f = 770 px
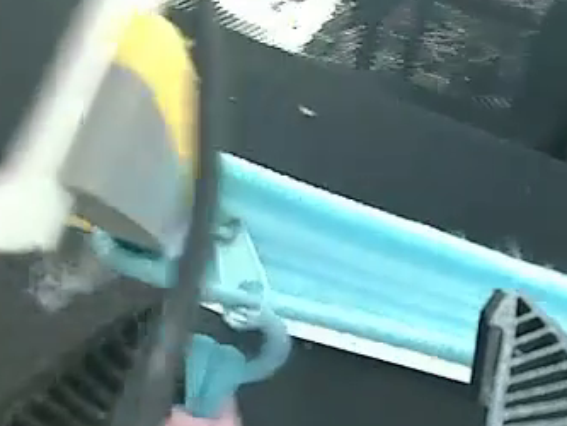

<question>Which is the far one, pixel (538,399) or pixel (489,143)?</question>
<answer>Between pixel (538,399) and pixel (489,143), the object deeper in the scene is pixel (489,143).</answer>
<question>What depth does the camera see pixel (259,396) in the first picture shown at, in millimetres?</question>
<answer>Pixel (259,396) in the first picture shown sits 296 mm from the camera.</answer>
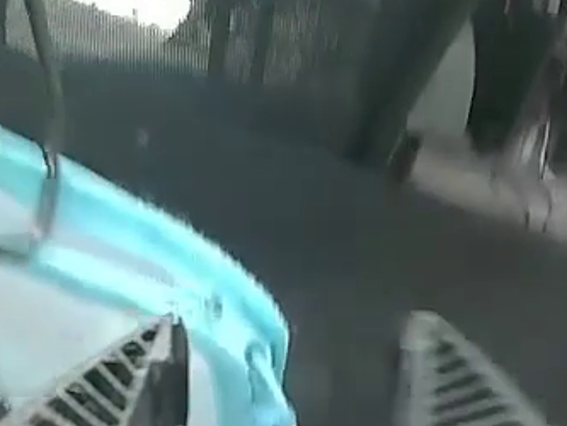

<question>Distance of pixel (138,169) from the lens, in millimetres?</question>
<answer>Pixel (138,169) lies at roughly 469 mm from the camera.</answer>
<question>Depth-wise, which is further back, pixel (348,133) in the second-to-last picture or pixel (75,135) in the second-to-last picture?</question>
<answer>Between pixel (348,133) in the second-to-last picture and pixel (75,135) in the second-to-last picture, the more distant from the lens is pixel (348,133) in the second-to-last picture.</answer>
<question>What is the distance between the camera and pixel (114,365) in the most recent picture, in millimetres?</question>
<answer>Relative to the camera, pixel (114,365) in the most recent picture sits at a depth of 118 mm.</answer>
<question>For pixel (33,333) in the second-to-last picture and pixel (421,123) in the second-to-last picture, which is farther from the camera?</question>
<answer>Depth comparison of pixel (33,333) in the second-to-last picture and pixel (421,123) in the second-to-last picture: the farther is pixel (421,123) in the second-to-last picture.</answer>
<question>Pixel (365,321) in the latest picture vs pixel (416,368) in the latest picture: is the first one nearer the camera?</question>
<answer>no</answer>
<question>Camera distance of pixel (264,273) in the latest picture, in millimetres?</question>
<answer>The estimated depth of pixel (264,273) in the latest picture from the camera is 425 mm.</answer>
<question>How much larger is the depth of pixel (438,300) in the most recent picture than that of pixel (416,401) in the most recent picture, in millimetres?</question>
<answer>With pixel (416,401) in the most recent picture set to zero depth, pixel (438,300) in the most recent picture sits at 328 mm.</answer>
